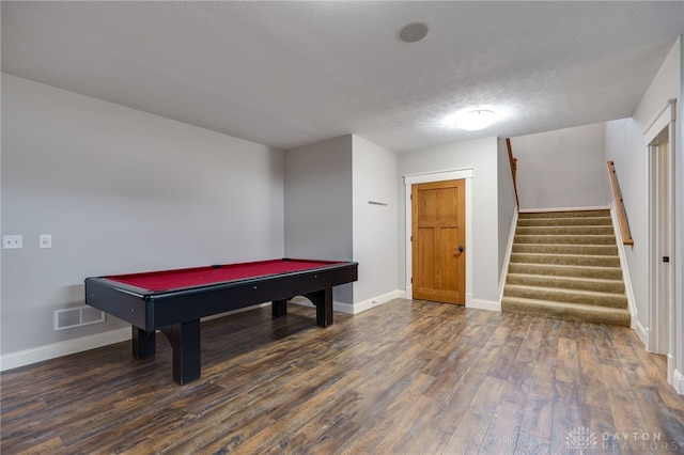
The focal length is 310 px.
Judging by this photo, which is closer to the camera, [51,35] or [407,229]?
[51,35]

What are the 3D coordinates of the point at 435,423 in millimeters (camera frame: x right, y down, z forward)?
(562, 1178, 1867)

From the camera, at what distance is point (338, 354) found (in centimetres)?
292

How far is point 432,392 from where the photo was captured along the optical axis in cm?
222

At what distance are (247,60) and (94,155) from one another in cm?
199

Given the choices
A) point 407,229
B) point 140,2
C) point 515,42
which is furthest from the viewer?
point 407,229

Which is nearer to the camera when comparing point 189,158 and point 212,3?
point 212,3

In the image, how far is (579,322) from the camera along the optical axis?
3.84 meters

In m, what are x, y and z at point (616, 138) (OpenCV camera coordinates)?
(4.35, -1.42, 4.93)

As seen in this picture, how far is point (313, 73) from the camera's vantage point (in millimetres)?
2650

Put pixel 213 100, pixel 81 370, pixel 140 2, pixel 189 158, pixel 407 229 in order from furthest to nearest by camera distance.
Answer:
pixel 407 229
pixel 189 158
pixel 213 100
pixel 81 370
pixel 140 2

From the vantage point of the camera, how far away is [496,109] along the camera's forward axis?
3418 mm

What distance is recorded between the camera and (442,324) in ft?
12.5

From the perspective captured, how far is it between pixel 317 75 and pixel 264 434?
2.67 m

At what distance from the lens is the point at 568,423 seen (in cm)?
186

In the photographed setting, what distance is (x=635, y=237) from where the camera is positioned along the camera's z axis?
3.55 metres

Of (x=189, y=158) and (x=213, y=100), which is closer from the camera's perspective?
(x=213, y=100)

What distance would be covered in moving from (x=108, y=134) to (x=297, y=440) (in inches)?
135

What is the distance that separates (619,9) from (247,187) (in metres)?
4.20

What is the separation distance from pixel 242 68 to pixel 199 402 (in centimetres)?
255

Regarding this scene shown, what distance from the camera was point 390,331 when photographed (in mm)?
3553

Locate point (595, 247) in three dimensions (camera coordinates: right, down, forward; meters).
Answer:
(3.97, 0.31, 4.87)

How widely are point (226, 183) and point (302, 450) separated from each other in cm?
354
